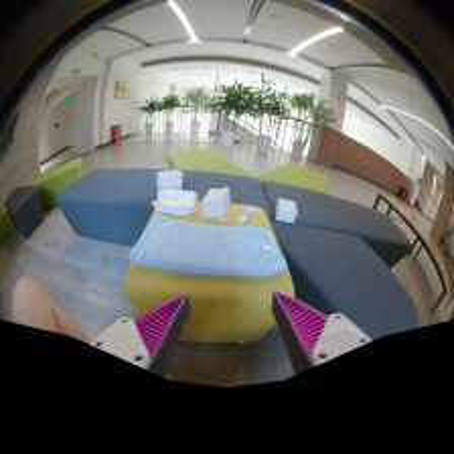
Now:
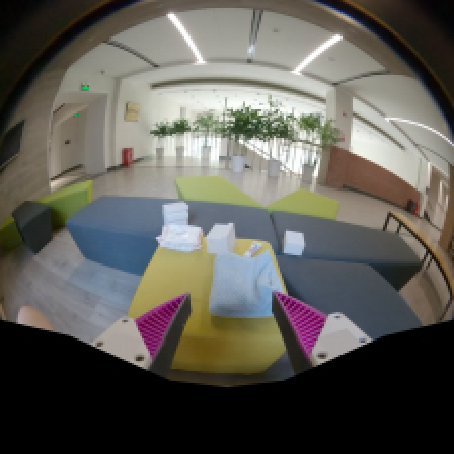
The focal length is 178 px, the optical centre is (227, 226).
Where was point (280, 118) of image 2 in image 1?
[272, 96]
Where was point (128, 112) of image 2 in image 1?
[118, 90]
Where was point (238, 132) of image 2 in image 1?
[228, 108]
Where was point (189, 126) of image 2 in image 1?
[179, 102]
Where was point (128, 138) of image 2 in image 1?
[117, 116]
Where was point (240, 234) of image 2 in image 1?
[234, 199]
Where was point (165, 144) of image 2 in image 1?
[154, 120]
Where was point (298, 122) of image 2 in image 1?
[291, 100]
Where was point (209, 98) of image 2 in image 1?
[201, 75]
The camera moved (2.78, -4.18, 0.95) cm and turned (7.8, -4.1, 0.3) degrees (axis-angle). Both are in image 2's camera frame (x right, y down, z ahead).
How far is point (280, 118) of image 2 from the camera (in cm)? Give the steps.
In image 1: (272, 96)
Lens distortion: too large to triangulate
Depth ≈ 342.7 cm
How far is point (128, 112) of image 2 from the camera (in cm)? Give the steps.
In image 1: (118, 90)
Lens distortion: too large to triangulate
Depth ≈ 397.7 cm
